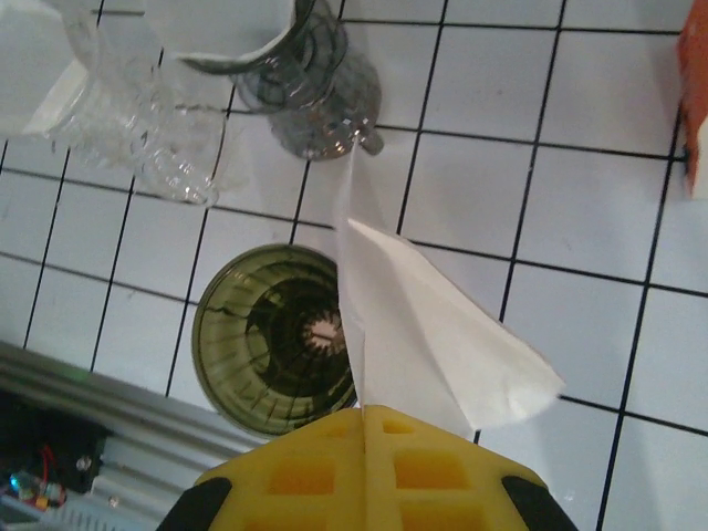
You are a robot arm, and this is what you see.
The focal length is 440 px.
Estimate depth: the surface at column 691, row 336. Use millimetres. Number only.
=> 324
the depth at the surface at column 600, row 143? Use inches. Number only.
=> 13.8
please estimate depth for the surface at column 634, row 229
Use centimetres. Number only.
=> 33.9
